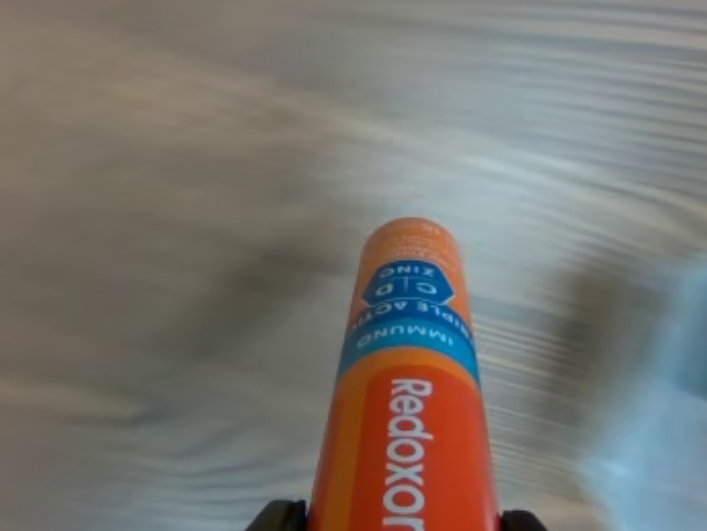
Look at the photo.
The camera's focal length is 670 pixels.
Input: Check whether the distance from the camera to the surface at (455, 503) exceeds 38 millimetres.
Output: Yes.
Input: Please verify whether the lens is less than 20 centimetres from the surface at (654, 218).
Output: No.
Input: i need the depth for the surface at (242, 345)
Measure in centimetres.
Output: 32.0 centimetres.
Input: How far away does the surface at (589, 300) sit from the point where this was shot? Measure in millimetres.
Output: 320 millimetres.
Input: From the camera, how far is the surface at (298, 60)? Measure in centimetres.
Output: 30.8 centimetres.
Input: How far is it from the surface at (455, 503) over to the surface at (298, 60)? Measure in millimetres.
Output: 259 millimetres.
